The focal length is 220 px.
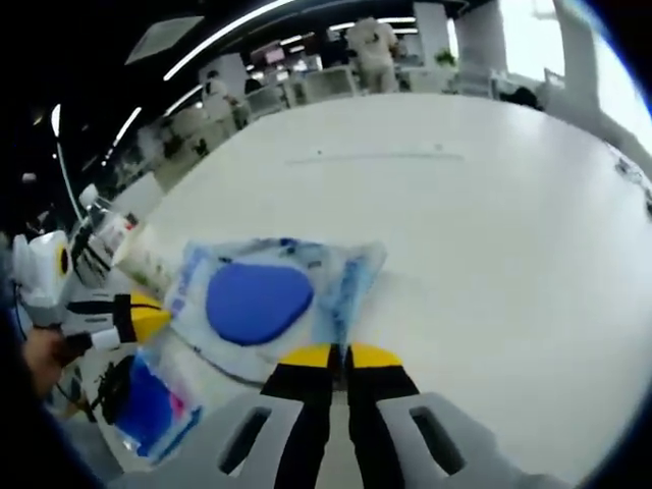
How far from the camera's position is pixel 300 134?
45.8 centimetres

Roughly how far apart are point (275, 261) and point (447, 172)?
0.755 feet

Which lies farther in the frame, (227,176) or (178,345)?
(227,176)

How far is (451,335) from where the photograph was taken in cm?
12.1

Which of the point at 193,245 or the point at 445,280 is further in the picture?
the point at 193,245

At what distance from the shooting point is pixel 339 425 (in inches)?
3.88

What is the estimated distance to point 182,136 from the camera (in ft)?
10.048

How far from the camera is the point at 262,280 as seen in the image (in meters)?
0.173

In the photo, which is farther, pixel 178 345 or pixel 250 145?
pixel 250 145

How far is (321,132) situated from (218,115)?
3186mm

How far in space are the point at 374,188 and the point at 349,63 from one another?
2.492 metres

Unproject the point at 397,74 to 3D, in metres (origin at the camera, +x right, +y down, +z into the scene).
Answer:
(0.769, -2.200, 2.005)

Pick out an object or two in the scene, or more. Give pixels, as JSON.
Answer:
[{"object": "clear plastic bottle", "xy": [106, 229]}]

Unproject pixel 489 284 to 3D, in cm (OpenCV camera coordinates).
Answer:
(11.8, 2.8, 13.5)

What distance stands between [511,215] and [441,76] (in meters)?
2.968

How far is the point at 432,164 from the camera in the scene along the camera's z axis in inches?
10.11

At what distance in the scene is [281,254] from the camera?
19.4 cm

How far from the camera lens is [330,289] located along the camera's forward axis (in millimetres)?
154
